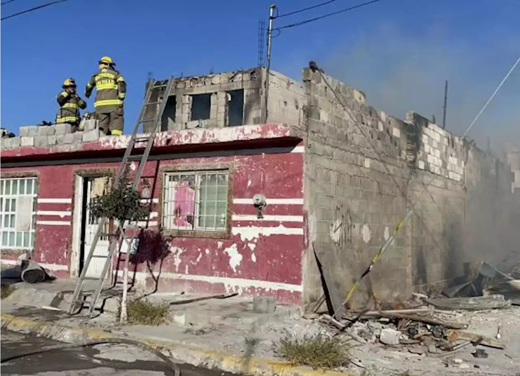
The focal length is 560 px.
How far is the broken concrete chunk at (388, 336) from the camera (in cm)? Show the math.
Edge pixels: (379, 336), (400, 336)
True size ~ 32.6 cm
Apparent size = 400 - 379 = 21 px
Depth = focal length * true size / apparent size = 560 * 32.6 / 21 = 869.3 cm
